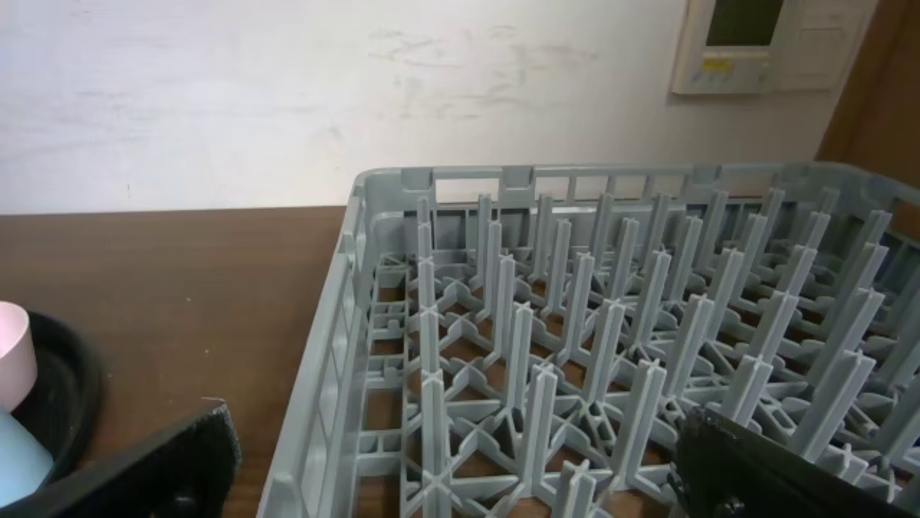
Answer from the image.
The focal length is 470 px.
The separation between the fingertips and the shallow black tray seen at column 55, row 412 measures 34.5 centimetres.
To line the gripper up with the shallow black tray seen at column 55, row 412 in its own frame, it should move 26.6 centimetres to the left and 14.9 centimetres down.
